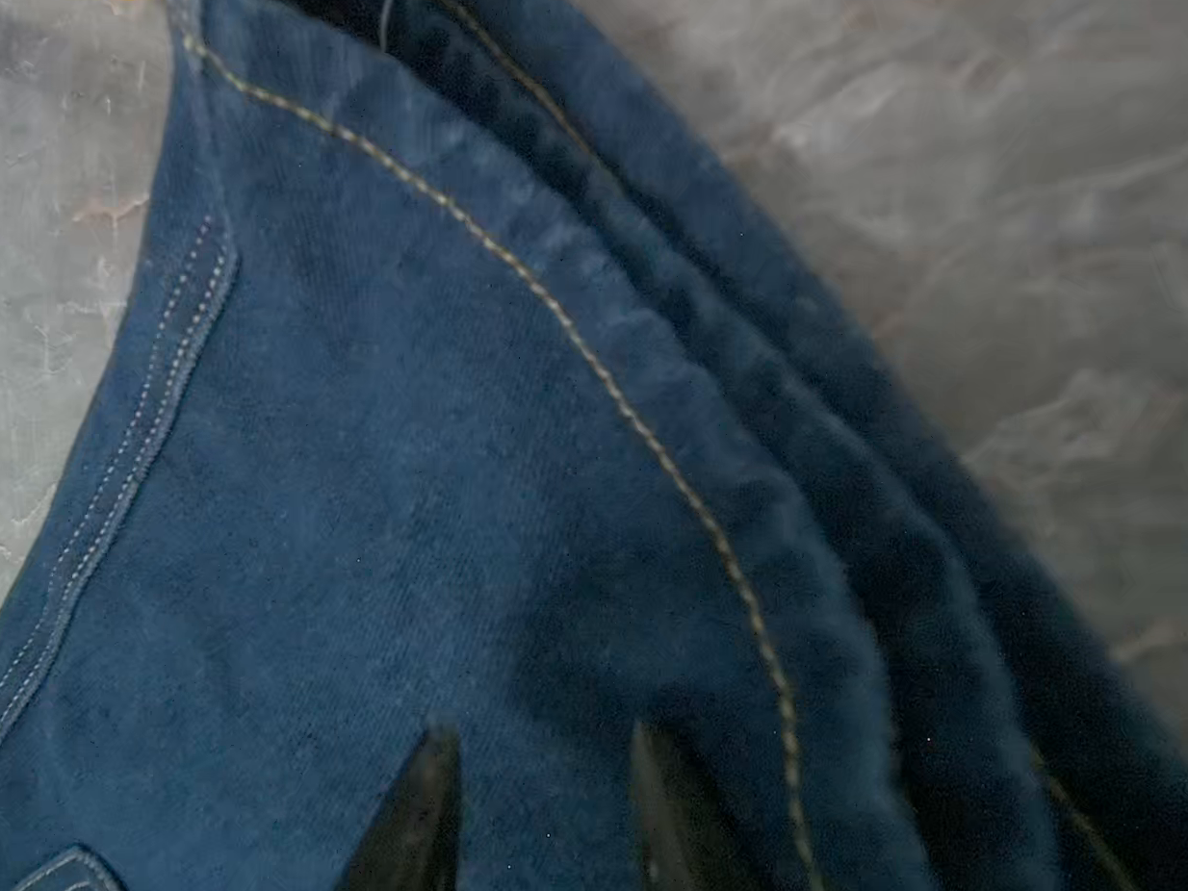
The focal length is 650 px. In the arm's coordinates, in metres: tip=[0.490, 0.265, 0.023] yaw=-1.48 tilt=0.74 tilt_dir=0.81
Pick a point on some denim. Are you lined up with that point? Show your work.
Denim: pixel (503, 466)
Spot straight below the gripper: (567, 747)
Offset right in the picture ≈ -0.009 m
Offset up in the picture ≈ 0.040 m
Picture right, in the arm's axes = (cos(yaw), sin(yaw)) = (cos(-1.48), sin(-1.48)) = (0.091, -0.996)
Picture up, in the arm's axes = (-sin(yaw), cos(yaw)) = (0.996, 0.091)
Move = offset right × picture right + offset up × picture up = -0.009 × (0.091, -0.996) + 0.040 × (0.996, 0.091) = (0.039, 0.013) m
Target = tip + move = (0.490, 0.265) + (0.039, 0.013) = (0.529, 0.278) m
Distance to move = √(0.039² + 0.013²) = 0.041 m
Lined up (within 0.02 m)? 0.041 ≥ 0.02, so no
